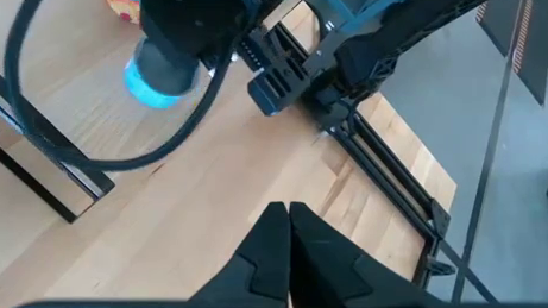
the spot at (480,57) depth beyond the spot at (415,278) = 2.55 meters.
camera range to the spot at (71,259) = 0.42 meters.
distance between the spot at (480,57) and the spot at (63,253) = 3.57 meters.
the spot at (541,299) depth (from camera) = 2.75 meters.
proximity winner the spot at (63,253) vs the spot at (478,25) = The spot at (63,253).
